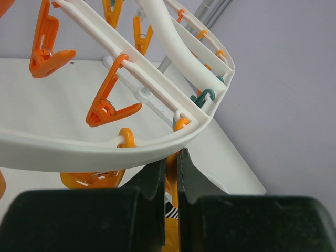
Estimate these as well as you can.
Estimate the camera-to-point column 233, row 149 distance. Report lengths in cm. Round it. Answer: I'd say 84 cm.
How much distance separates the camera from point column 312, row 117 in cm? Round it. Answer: Estimated at 67 cm.
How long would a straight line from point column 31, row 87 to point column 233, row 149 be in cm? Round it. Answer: Best guess: 72 cm.
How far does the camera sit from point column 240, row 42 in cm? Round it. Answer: About 78 cm.
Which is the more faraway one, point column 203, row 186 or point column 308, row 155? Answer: Farther: point column 308, row 155
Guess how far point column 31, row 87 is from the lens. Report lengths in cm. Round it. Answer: Estimated at 52 cm.
